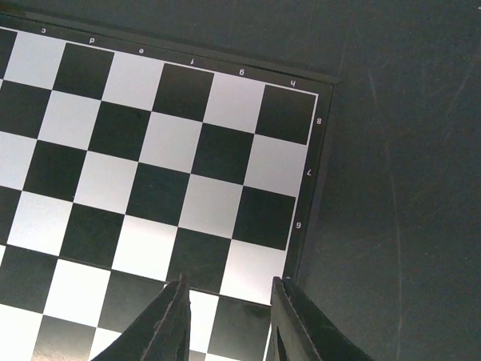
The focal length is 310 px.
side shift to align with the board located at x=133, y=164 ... left 0.056 meters
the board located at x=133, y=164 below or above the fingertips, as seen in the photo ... above
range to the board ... 0.183 meters
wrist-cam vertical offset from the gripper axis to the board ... up 0.004 meters
